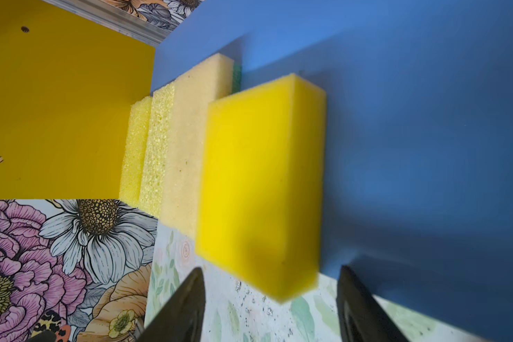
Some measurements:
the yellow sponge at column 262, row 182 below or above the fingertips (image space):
Above.
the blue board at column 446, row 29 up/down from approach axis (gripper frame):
Up 9 cm.
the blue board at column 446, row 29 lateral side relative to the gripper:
Right.
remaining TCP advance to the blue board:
3 cm.
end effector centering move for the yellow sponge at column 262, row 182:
Left 0 cm / up 3 cm.
